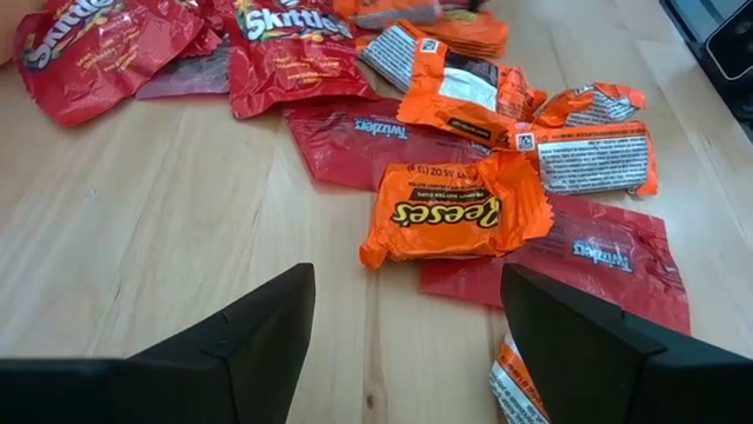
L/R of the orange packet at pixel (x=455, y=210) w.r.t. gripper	Right
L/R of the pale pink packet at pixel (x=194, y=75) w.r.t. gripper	Left
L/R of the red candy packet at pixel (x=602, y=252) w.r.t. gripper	Right
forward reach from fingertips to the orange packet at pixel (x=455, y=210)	4.9 cm
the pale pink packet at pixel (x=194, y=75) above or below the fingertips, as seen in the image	Above
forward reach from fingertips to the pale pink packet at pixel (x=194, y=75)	10.7 cm
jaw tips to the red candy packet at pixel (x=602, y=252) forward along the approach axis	5.0 cm
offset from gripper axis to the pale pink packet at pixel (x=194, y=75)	Left: 10.4 cm and up: 5.6 cm
